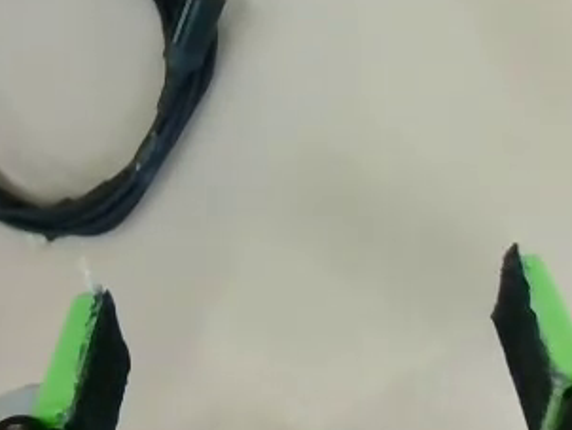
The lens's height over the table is 0.284 m.
